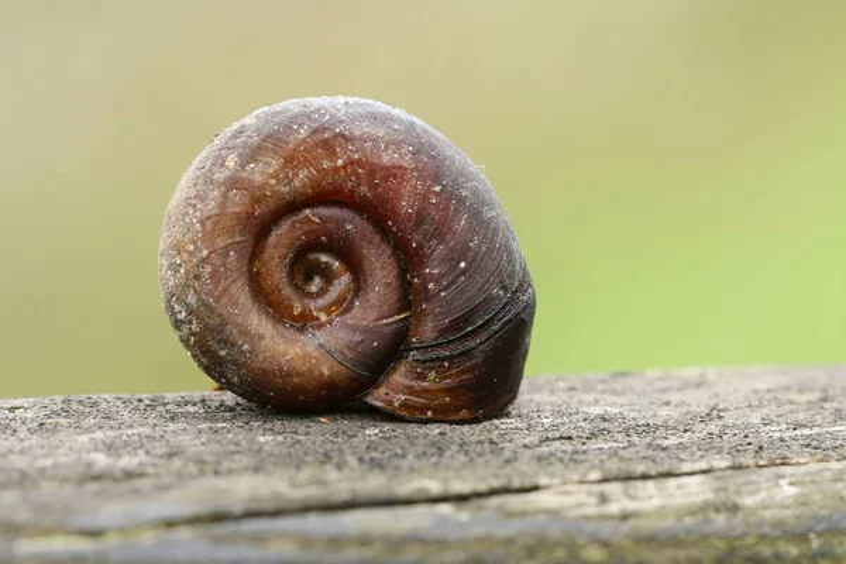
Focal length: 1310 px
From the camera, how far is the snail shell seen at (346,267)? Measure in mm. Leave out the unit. 90
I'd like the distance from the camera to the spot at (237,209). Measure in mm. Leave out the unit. 87
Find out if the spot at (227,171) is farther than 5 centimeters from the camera yes
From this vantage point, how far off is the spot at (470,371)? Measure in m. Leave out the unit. 0.091
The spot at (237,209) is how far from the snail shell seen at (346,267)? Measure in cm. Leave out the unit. 0.8
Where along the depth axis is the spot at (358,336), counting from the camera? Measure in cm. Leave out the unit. 8.9
